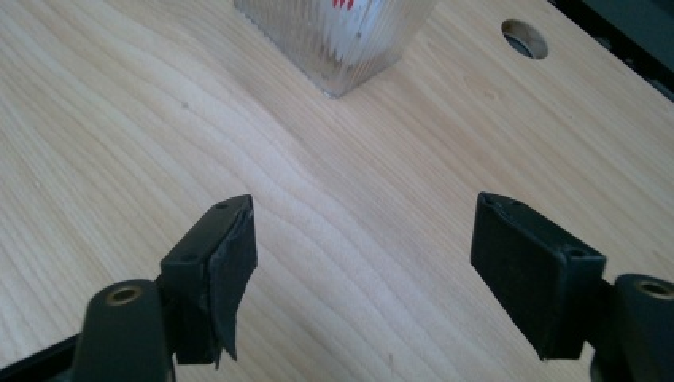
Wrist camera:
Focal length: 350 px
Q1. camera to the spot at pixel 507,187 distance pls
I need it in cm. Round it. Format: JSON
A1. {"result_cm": 23}

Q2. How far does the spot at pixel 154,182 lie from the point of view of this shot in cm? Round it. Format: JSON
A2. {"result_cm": 17}

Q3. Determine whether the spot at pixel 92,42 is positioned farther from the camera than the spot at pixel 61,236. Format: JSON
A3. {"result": true}

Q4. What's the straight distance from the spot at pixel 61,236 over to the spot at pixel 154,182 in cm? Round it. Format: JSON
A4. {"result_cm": 4}

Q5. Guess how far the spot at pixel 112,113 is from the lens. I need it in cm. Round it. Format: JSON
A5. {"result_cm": 17}

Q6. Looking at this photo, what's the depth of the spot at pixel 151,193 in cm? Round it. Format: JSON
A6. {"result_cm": 16}

